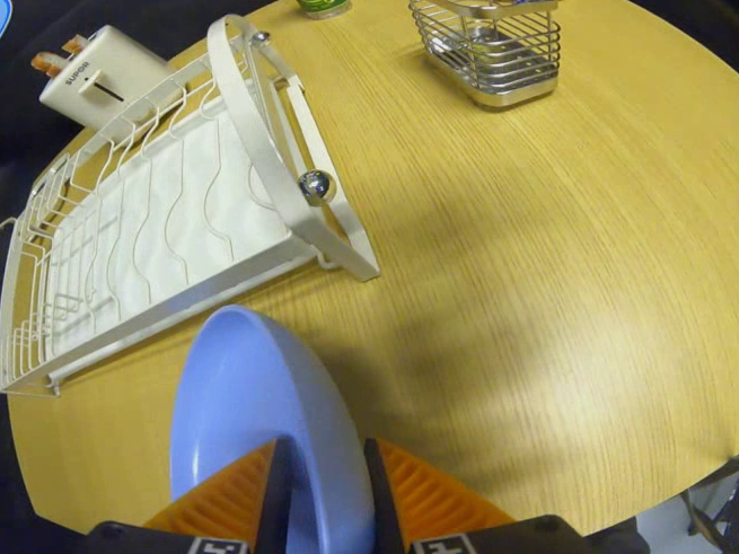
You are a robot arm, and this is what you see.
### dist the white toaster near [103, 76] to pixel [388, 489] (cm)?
45.9 cm or so.

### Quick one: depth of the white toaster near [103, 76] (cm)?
Looks like 25.6 cm.

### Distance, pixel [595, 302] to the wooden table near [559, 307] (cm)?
2.2 cm or so.

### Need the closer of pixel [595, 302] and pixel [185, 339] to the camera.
pixel [595, 302]

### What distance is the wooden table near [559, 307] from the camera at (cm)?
Depth: 18.0 cm.

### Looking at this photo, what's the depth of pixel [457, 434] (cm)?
I'd estimate 17.3 cm.

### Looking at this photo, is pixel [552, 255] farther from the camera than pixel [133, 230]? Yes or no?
No.

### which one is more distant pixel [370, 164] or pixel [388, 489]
Pixel [370, 164].

